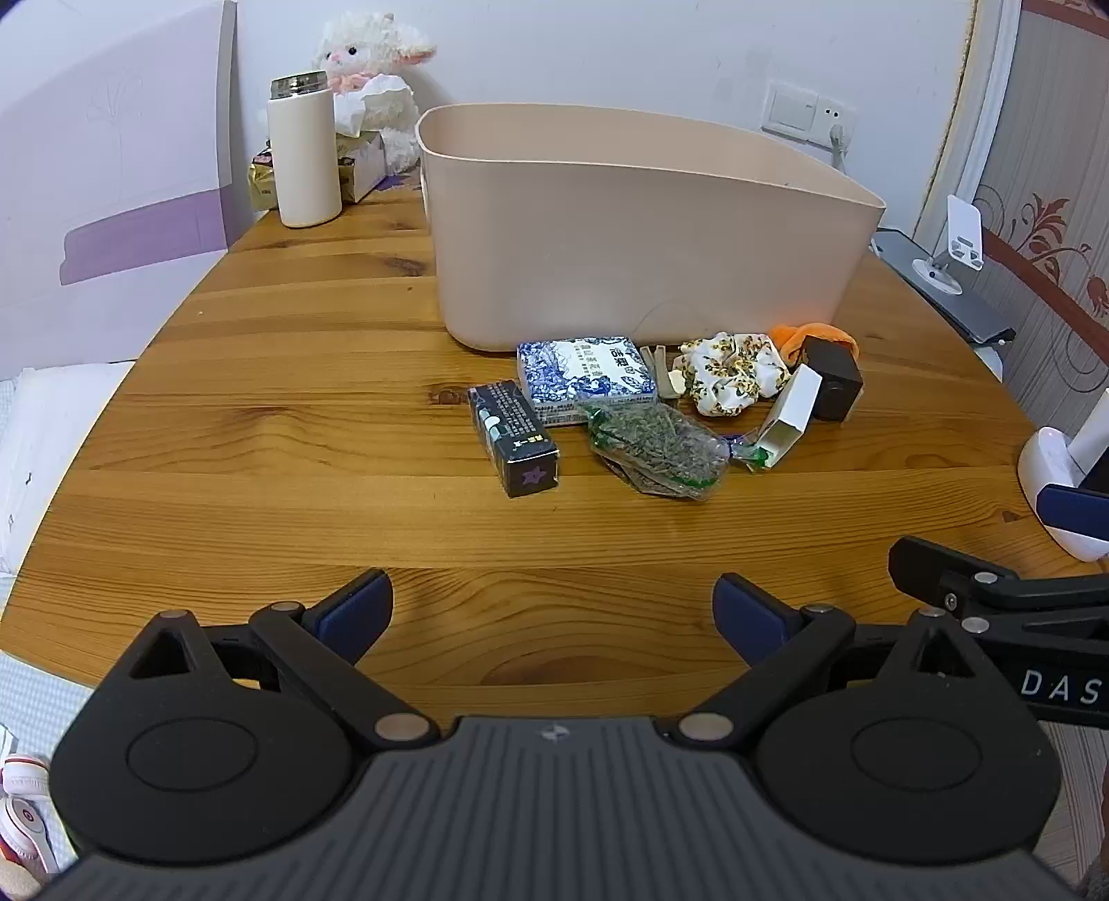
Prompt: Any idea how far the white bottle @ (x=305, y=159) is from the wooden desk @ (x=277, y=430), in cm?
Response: About 31cm

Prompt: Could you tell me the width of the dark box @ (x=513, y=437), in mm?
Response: About 26mm

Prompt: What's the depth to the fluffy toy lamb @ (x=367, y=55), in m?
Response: About 0.45m

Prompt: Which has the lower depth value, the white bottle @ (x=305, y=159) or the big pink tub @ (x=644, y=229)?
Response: The big pink tub

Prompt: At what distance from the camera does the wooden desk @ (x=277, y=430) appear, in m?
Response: About 0.24m

